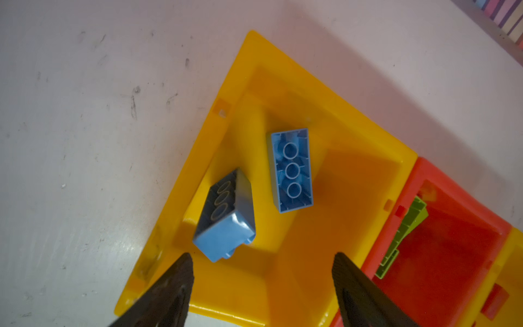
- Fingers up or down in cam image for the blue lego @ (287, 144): up
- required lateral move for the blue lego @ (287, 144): right
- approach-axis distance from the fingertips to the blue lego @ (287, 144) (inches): 3.1
